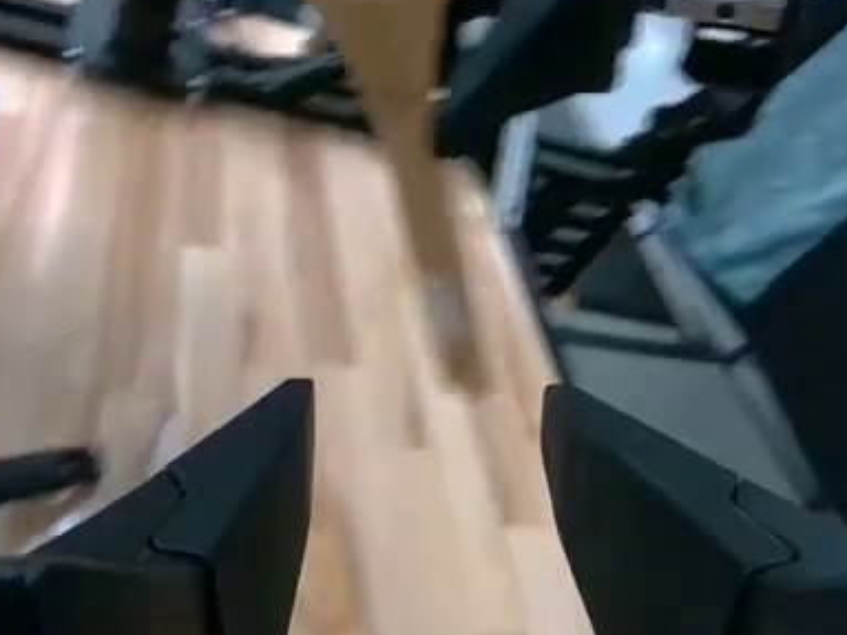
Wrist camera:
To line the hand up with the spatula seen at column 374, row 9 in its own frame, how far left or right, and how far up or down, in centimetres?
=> 0.9 cm to the left; 6.3 cm up
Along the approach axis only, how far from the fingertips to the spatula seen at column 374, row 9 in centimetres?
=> 9.6 cm
